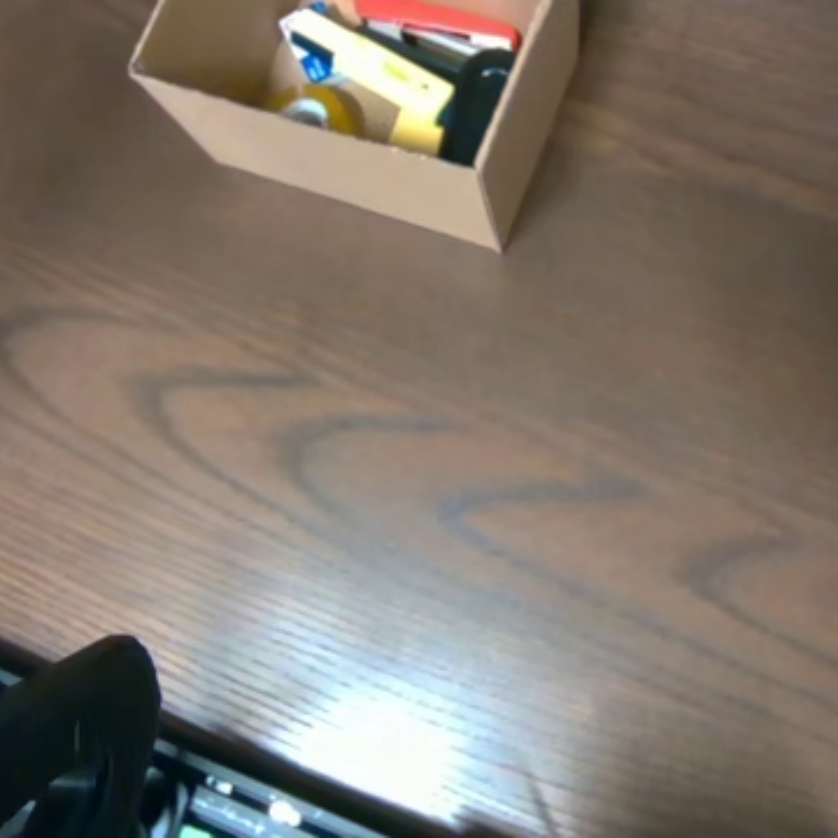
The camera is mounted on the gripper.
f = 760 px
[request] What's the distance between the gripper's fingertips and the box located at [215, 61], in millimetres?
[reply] 442 millimeters
